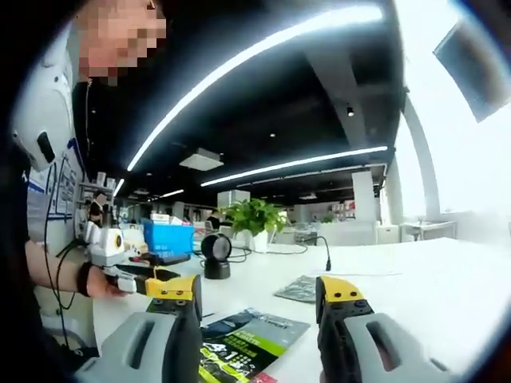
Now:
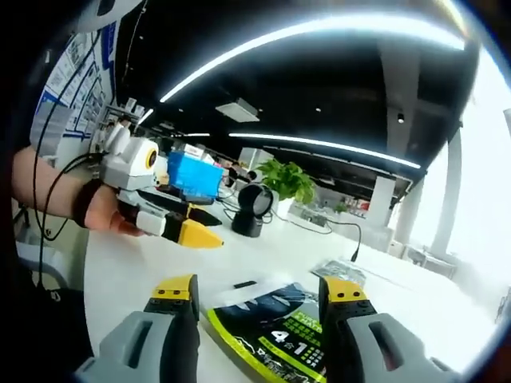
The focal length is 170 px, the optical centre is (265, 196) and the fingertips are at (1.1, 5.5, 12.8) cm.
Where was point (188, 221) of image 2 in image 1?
[148, 279]
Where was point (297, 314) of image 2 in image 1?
[240, 332]
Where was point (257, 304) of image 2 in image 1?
[208, 329]
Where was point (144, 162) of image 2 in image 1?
[114, 245]
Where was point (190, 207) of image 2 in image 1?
[154, 269]
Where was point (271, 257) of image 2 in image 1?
[234, 291]
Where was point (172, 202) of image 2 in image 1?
[142, 268]
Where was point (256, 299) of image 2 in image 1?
[209, 325]
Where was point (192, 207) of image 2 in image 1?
[156, 269]
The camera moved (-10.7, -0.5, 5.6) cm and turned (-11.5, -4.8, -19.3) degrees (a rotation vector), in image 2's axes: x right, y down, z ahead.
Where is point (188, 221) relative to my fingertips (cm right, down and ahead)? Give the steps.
In image 1: (148, 279)
Lens distortion: too large to triangulate
Depth by eye: about 16.6 cm
Right of the camera: about -8.3 cm
Down from the camera: about 2.6 cm
From the fingertips = (right, down, depth) - fingertips = (-8.3, 2.6, 16.6) - (1.1, 5.5, 12.8) = (-9.4, -2.9, 3.8) cm
If I closed now, would that point be between the fingertips? no
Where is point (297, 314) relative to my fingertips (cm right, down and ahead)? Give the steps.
In image 1: (240, 332)
Lens distortion: too large to triangulate
Depth by eye: about 15.0 cm
Right of the camera: about 3.5 cm
Down from the camera: about 12.9 cm
From the fingertips = (right, down, depth) - fingertips = (3.5, 12.9, 15.0) - (1.1, 5.5, 12.8) = (2.4, 7.4, 2.2) cm
If I closed now, would that point be between the fingertips? no
